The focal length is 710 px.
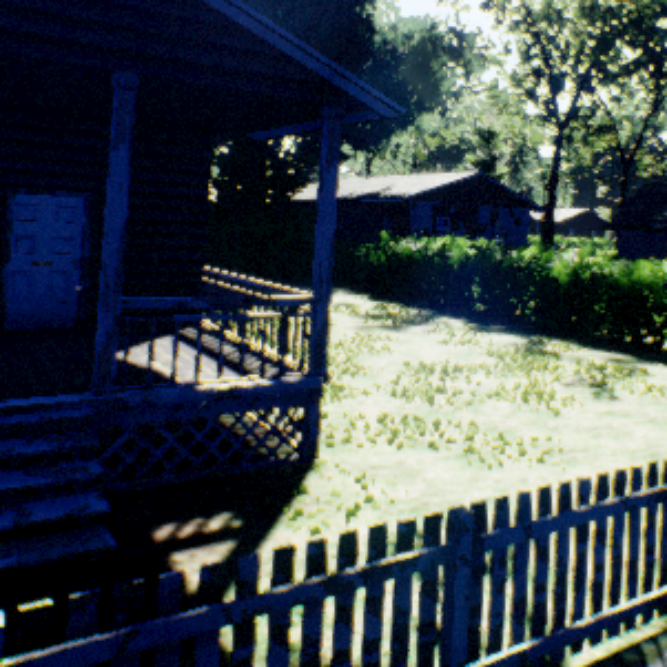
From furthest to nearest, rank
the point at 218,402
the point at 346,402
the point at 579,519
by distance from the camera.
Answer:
1. the point at 346,402
2. the point at 218,402
3. the point at 579,519

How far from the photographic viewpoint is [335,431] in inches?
424

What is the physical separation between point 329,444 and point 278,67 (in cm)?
499

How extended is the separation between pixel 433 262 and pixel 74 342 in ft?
56.4

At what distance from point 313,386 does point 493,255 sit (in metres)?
16.1

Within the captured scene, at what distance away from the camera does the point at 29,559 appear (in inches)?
258

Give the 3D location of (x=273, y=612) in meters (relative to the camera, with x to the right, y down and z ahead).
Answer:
(-0.28, 1.41, 4.15)

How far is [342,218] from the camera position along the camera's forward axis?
5192cm

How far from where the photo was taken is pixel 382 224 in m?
47.1

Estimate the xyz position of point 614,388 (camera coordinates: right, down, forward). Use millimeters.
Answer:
(5550, 1045, 13760)

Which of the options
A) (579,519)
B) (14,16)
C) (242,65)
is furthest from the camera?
(242,65)

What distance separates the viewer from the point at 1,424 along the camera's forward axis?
7365mm

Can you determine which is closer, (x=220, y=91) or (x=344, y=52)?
(x=220, y=91)

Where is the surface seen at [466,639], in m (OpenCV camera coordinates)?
(0.85, 1.82, 4.72)

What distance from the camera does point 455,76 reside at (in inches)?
1667

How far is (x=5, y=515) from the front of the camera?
22.6 feet

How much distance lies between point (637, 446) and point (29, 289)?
9.77 m

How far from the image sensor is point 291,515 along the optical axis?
25.8ft

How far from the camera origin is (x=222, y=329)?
8642mm

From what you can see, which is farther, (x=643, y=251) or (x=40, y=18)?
(x=643, y=251)

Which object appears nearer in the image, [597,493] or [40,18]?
[597,493]

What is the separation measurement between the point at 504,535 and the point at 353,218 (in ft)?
163

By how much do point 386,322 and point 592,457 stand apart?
12.3 metres
